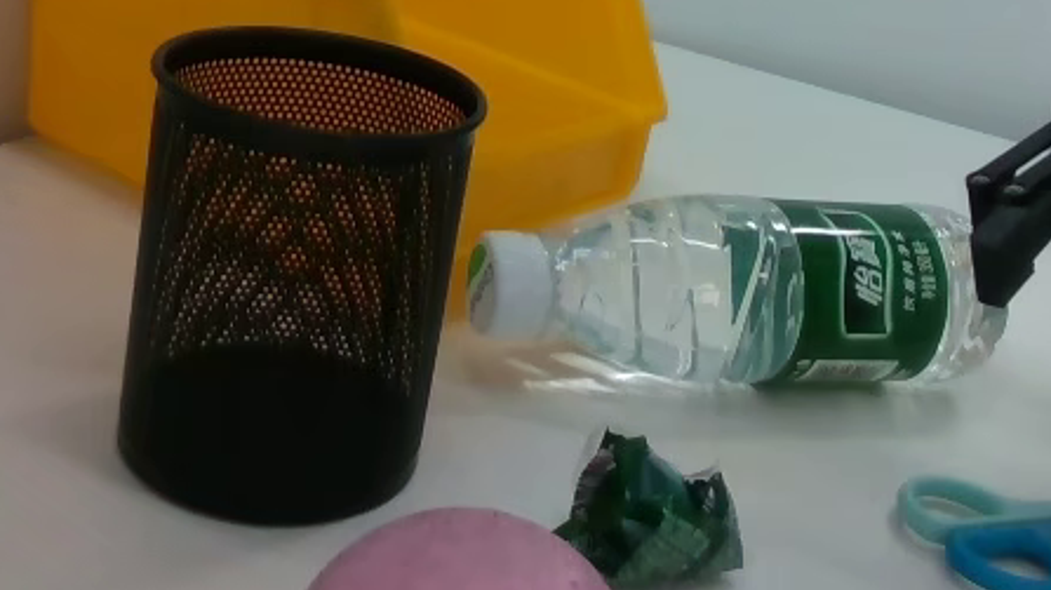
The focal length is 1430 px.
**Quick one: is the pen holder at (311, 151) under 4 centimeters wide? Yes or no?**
no

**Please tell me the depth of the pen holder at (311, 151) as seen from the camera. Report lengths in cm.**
32.6

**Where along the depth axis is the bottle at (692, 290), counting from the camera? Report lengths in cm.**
44.3

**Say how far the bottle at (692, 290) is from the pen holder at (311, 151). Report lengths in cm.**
15.9

